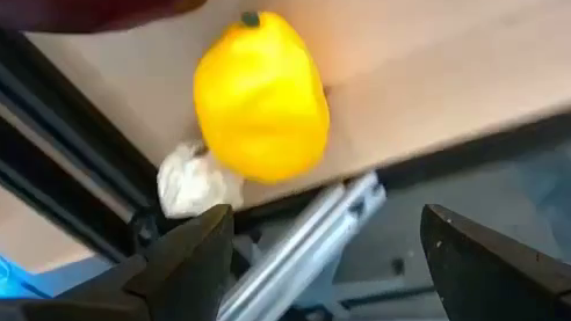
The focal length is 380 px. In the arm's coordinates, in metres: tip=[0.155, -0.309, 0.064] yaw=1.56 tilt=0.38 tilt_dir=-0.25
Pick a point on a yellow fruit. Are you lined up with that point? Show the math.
Yellow fruit: at (261, 97)
Where the gripper would land: (337, 82)
Error right in the picture ≈ -0.027 m
Error up in the picture ≈ 0.015 m, after correcting for the viewing angle (in raw pixels, the point is below the landing spot)
Picture right, in the arm's axes = (cos(yaw), sin(yaw)) = (cos(1.56), sin(1.56)) = (0.011, 1.000)
Picture up, in the arm's axes = (-sin(yaw), cos(yaw)) = (-1.000, 0.011)
Move = error right × picture right + error up × picture up = -0.027 × (0.011, 1.000) + 0.015 × (-1.000, 0.011) = (-0.015, -0.027) m
Goal = tip + move = (0.155, -0.309) + (-0.015, -0.027) = (0.140, -0.336) m
Length of the move = √((-0.015)² + (-0.027)²) = 0.031 m
Lined up (within 0.02 m)? 0.031 ≥ 0.02, so no
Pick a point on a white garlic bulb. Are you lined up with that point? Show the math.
White garlic bulb: at (199, 182)
Where the gripper would land: (337, 82)
Error right in the picture ≈ -0.062 m
Error up in the picture ≈ -0.040 m
Picture right, in the arm's axes = (cos(yaw), sin(yaw)) = (cos(1.56), sin(1.56)) = (0.011, 1.000)
Picture up, in the arm's axes = (-sin(yaw), cos(yaw)) = (-1.000, 0.011)
Move = error right × picture right + error up × picture up = -0.062 × (0.011, 1.000) + (-0.040) × (-1.000, 0.011) = (0.039, -0.062) m
Goal = tip + move = (0.155, -0.309) + (0.039, -0.062) = (0.194, -0.371) m
Length of the move = √(0.039² + (-0.062)²) = 0.073 m
Lined up (within 0.02 m)? 0.073 ≥ 0.02, so no
